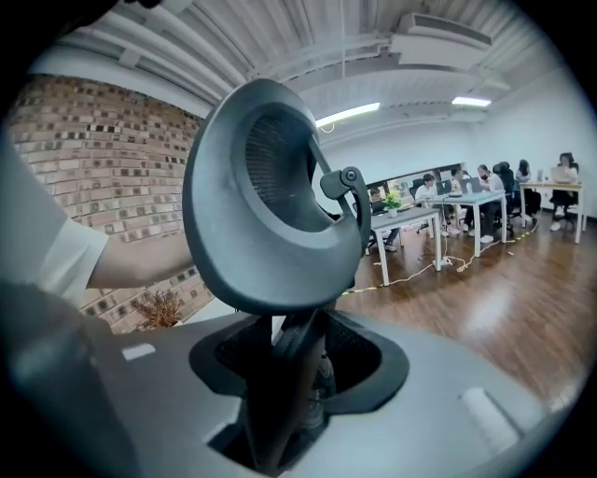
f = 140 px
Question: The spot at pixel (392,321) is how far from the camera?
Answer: Approximately 40 in.

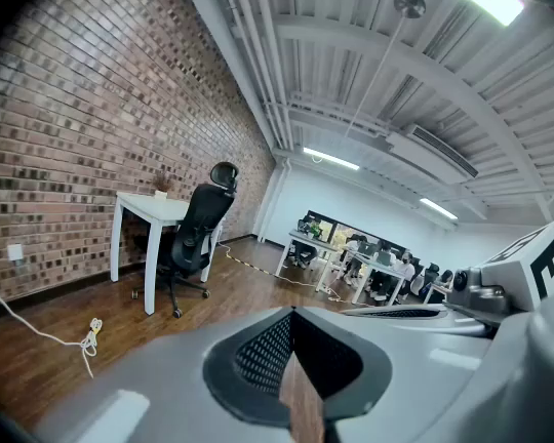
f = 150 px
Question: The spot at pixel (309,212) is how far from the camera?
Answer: Approximately 170 in.

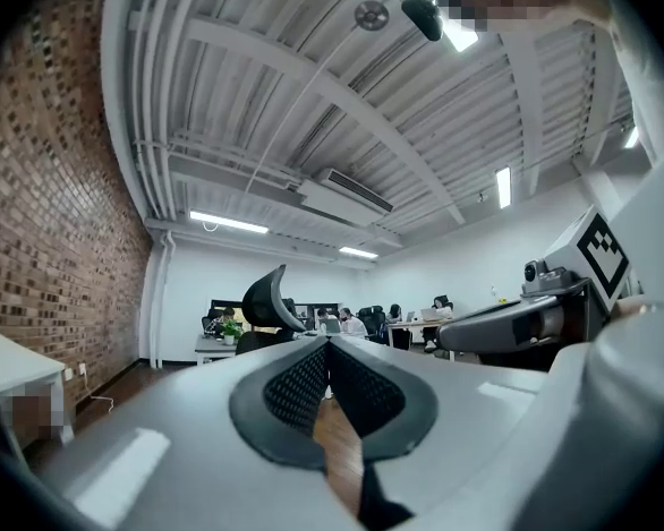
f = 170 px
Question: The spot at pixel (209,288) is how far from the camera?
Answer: Approximately 117 in.

